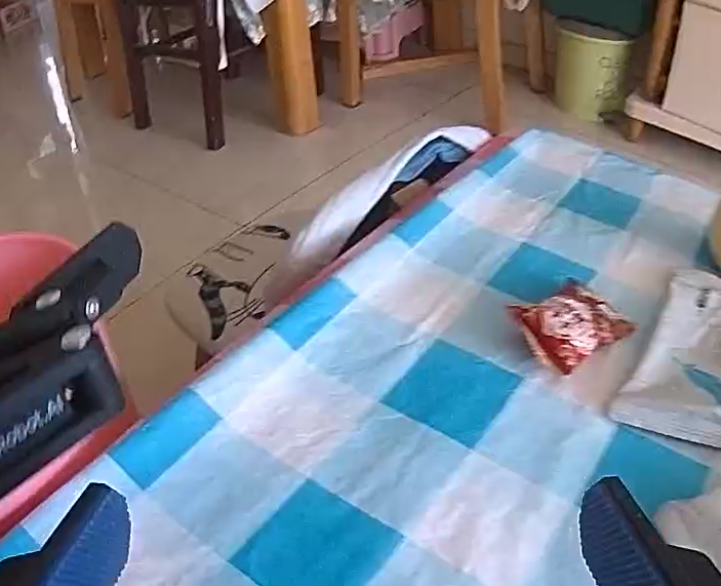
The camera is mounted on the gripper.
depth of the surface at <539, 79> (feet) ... 6
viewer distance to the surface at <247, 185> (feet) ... 5
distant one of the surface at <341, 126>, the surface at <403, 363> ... surface at <341, 126>
